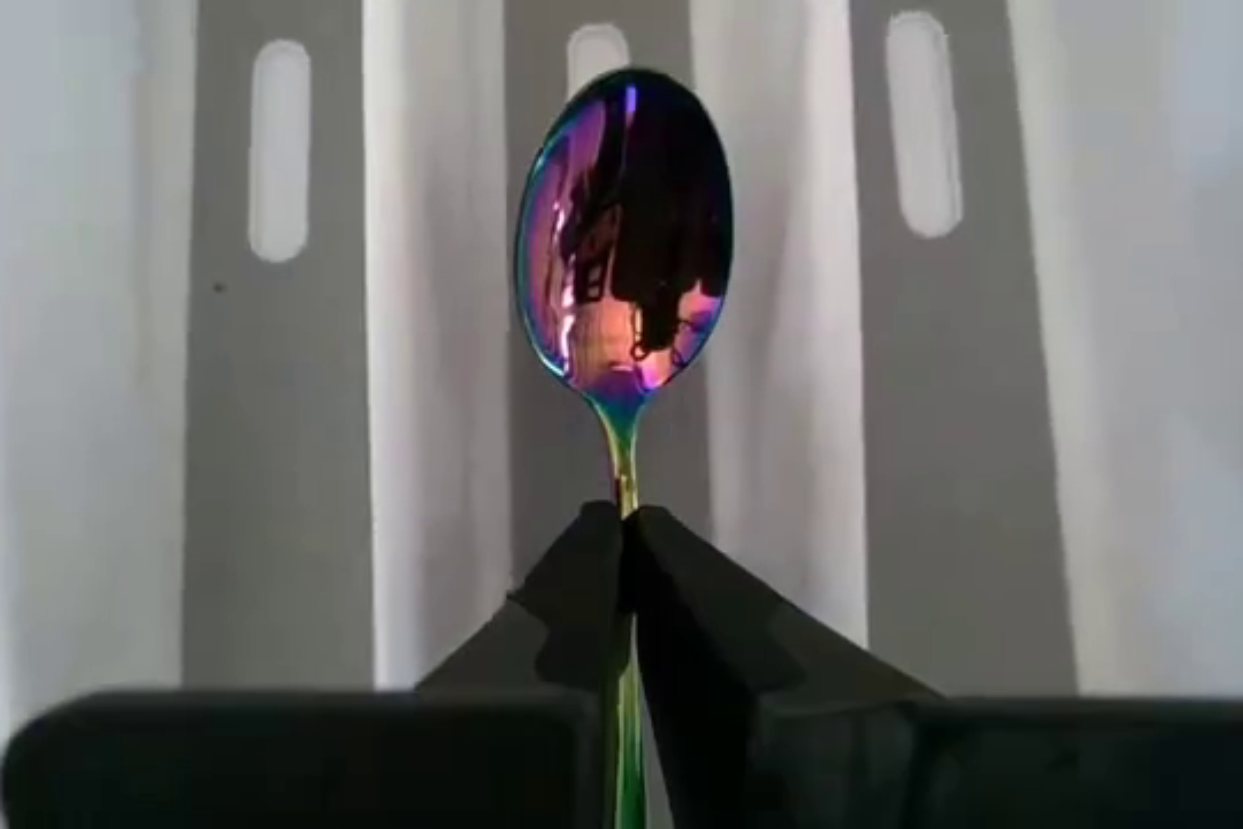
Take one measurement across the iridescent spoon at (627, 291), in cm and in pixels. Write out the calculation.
True size ~ 3.0 cm
Edges: (514, 274), (721, 305)
Size in the image = sqrt((721 - 514)**2 + (305 - 274)**2) = 209 px
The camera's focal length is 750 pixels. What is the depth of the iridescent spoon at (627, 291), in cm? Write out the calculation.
Distance from the camera = focal length * true size / size in the image = 750 * 3.0 / 209 = 10.8 cm
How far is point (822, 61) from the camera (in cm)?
12.6
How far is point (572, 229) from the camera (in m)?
0.105
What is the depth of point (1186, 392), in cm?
12.1
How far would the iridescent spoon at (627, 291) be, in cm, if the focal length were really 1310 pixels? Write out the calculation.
Distance from the camera = focal length * true size / size in the image = 1310 * 3.0 / 209 = 18.8 cm
